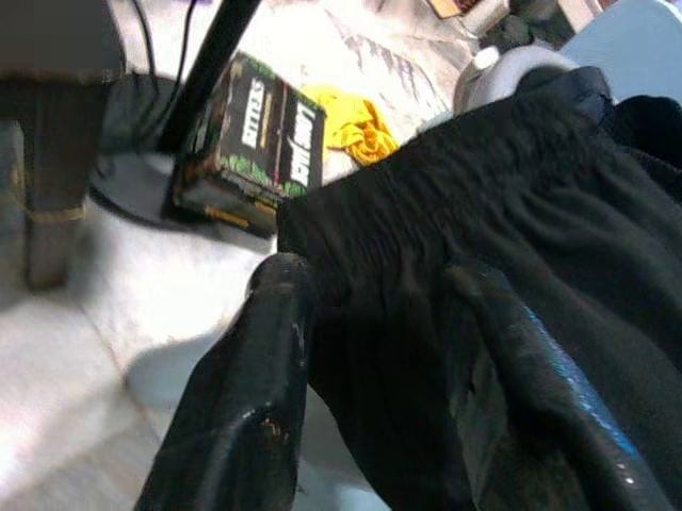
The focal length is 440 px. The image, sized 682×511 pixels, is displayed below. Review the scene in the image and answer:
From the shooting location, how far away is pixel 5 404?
537 millimetres

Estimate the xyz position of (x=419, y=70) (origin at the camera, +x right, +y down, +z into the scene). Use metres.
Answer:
(0.248, -0.622, 1.420)

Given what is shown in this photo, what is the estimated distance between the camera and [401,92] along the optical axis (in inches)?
51.56

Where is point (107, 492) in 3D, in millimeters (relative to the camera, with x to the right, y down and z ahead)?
(-316, 313, 567)

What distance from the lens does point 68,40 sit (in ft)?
0.877

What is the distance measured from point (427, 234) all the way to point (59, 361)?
0.638 m

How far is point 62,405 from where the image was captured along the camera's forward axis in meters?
0.570

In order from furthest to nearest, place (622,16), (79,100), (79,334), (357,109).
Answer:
(357,109) → (79,334) → (622,16) → (79,100)

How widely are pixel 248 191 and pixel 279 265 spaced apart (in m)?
0.626

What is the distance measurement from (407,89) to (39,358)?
3.854ft

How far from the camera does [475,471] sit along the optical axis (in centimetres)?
6.9

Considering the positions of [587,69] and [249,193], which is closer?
[587,69]

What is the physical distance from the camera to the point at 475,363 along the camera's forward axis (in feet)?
0.234

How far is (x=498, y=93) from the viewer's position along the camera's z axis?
0.617 feet

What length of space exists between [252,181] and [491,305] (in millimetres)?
633

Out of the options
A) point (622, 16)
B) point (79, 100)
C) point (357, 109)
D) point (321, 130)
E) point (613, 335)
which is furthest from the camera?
point (357, 109)

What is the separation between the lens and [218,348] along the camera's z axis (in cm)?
6.7

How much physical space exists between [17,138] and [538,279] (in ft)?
1.251

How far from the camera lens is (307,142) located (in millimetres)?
786

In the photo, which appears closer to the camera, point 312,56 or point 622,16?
point 622,16

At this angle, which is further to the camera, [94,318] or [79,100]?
[94,318]

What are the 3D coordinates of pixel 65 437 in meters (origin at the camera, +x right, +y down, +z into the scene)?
(-0.367, 0.236, 0.560)

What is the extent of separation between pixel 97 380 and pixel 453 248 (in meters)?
0.639
